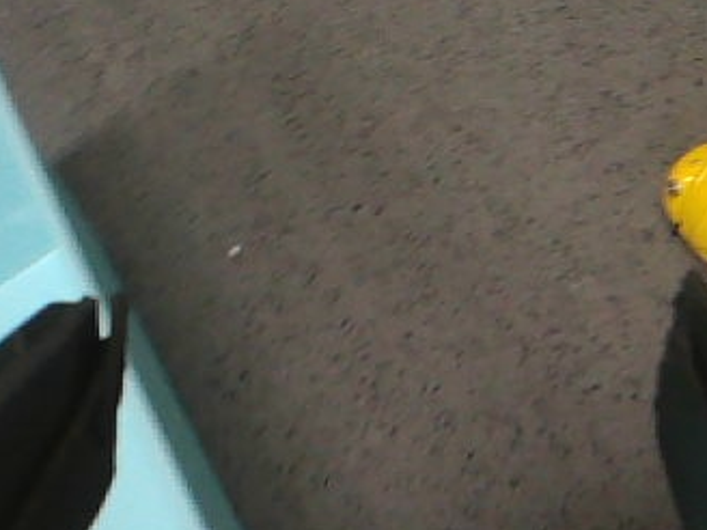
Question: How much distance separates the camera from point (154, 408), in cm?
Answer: about 27.9 centimetres

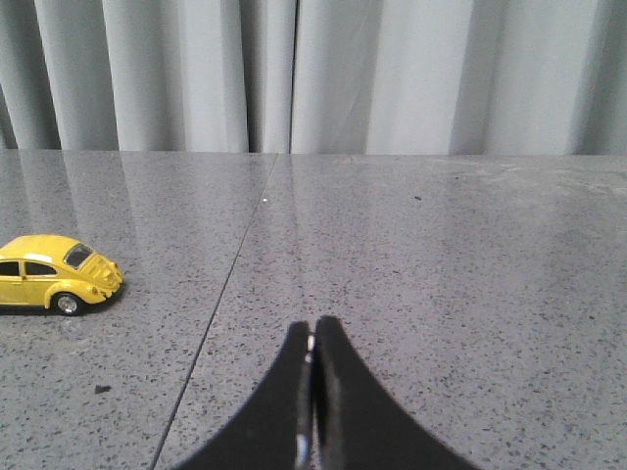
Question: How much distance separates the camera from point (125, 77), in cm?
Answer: about 66.1 centimetres

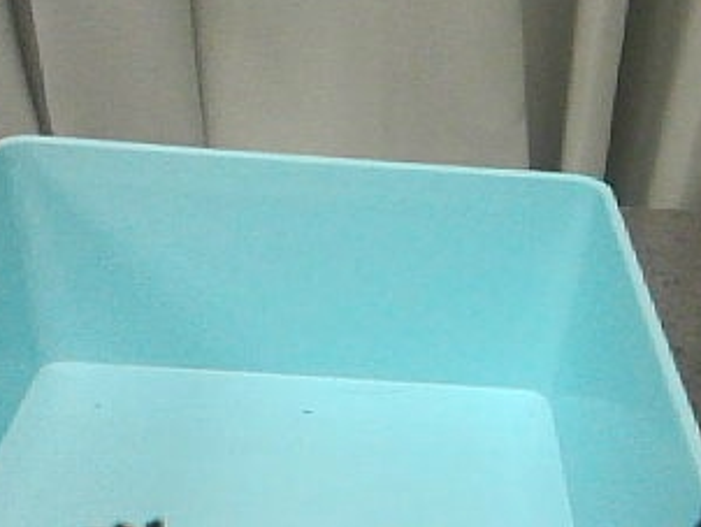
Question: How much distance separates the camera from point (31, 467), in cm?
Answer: about 42.9 centimetres

